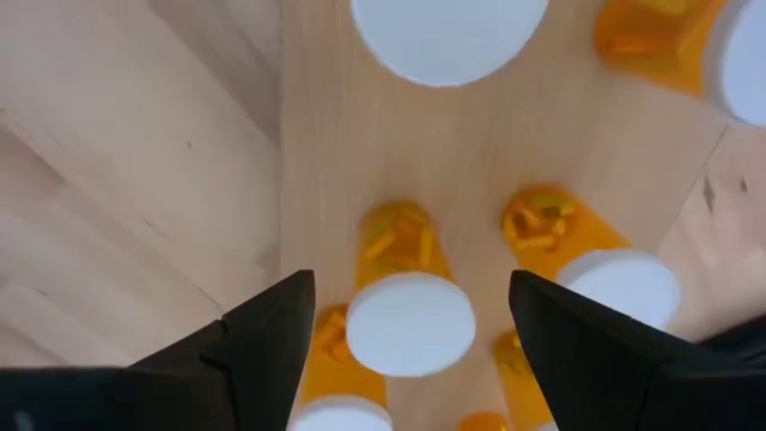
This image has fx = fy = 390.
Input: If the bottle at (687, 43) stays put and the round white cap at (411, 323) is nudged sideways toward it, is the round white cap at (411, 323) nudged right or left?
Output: Right.
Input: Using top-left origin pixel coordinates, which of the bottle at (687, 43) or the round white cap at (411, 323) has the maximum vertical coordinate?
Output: The round white cap.
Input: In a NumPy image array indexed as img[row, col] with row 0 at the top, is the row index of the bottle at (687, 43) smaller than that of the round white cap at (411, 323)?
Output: Yes.
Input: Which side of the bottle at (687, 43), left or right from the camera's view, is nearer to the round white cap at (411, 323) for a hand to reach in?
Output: Left.
